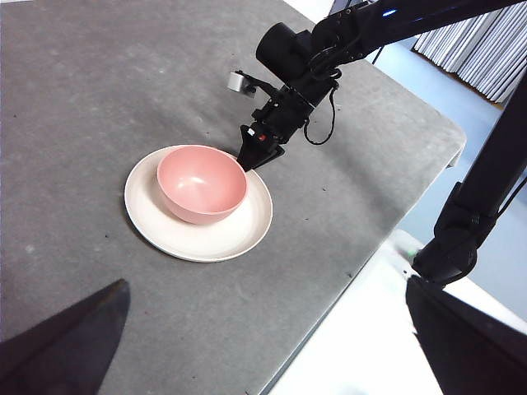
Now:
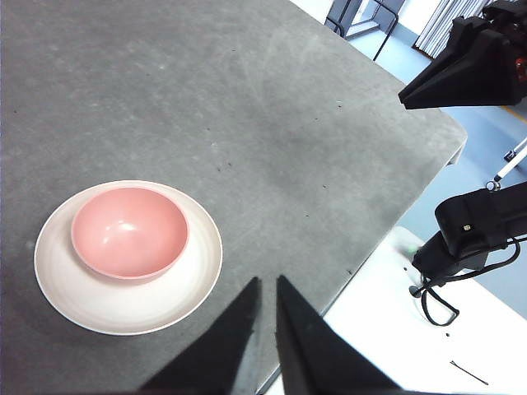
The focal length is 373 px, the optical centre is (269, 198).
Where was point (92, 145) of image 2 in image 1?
[92, 149]
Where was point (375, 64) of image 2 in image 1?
[374, 68]
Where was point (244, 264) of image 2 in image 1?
[244, 268]
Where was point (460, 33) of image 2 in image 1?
moved
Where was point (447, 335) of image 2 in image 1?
hidden
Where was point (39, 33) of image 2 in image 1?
[39, 38]
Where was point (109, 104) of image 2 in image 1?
[109, 109]
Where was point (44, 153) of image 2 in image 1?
[44, 157]
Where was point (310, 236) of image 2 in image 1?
[310, 239]
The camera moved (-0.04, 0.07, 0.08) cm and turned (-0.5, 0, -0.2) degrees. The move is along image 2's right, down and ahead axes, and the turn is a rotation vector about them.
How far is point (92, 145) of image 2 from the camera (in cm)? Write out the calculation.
Same point in image 1: (92, 149)
Lens distortion: small
With the camera's turn undone = (92, 149) rotated by (0.5, 0, 0.2) degrees = (92, 145)
Parallax in x = 92 − 92 = 0 px, too small to triangulate
Depth by eye ≈ 54.3 cm
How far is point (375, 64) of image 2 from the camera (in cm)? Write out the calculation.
Same point in image 1: (374, 68)
Lens distortion: small
With the camera's turn undone = (374, 68) rotated by (0.5, 0, 0.2) degrees = (375, 65)
Parallax in y = 65 − 64 = 1 px, too small to triangulate
Depth by eye ≈ 101.5 cm
